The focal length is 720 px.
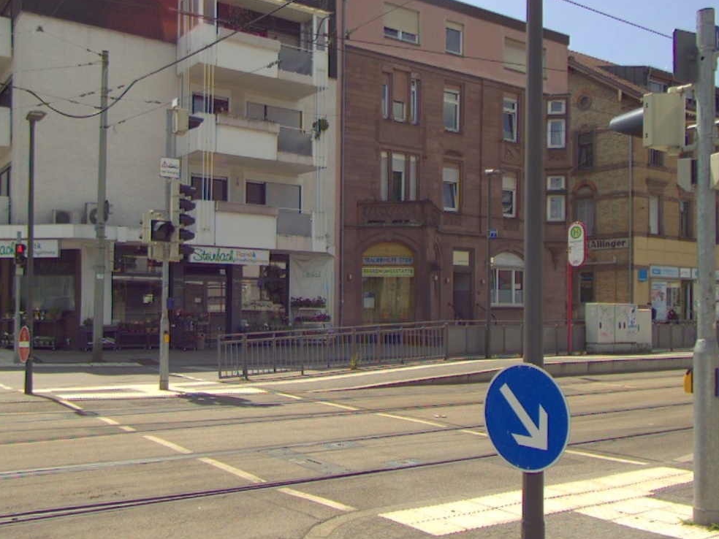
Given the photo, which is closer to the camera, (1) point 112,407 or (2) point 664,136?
(2) point 664,136

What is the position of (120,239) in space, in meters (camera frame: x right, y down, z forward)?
(-7.86, -0.95, 22.84)

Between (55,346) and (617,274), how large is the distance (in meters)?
31.2

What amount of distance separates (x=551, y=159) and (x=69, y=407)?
1210 inches

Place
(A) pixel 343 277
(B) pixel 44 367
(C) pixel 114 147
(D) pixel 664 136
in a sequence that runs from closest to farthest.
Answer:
1. (D) pixel 664 136
2. (B) pixel 44 367
3. (C) pixel 114 147
4. (A) pixel 343 277

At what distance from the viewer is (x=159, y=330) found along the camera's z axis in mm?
23744

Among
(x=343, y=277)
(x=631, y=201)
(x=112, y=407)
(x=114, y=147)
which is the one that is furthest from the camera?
(x=631, y=201)

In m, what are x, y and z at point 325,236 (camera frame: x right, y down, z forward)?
(-1.30, -1.13, 26.58)

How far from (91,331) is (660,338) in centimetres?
1780

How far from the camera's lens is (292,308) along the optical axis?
27171mm

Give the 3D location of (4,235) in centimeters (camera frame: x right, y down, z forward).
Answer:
(-1067, -100, 2039)

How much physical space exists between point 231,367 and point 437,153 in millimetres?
18116

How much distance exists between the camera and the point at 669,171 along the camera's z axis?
539 cm

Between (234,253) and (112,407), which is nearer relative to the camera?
(112,407)

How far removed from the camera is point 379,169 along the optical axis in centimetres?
3045

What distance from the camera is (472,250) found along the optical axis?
33.4 metres

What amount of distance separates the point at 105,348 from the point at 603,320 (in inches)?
571

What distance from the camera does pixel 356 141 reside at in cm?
2944

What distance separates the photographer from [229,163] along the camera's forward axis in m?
25.6

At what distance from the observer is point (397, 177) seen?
3110cm

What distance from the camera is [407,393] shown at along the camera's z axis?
12.1 m

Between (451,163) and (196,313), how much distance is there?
46.9ft

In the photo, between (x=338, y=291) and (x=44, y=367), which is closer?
(x=44, y=367)
